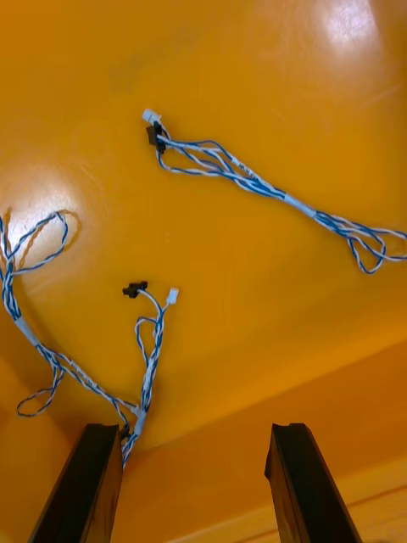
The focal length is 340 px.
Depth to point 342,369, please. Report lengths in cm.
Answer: I'd estimate 20 cm.
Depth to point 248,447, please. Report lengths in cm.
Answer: I'd estimate 19 cm.
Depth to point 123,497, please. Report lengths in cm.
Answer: I'd estimate 20 cm.
